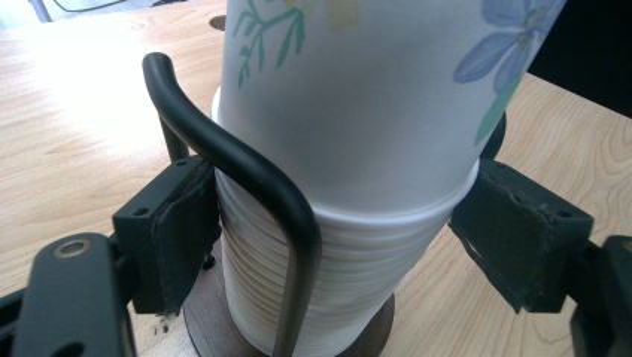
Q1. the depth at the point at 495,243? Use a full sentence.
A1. Along the camera's viewing axis, the point at 495,243 is 80 millimetres out.

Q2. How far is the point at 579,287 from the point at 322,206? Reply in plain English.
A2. Straight-line distance, the point at 579,287 to the point at 322,206: 55 millimetres.

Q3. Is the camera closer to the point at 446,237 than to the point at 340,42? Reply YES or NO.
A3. NO

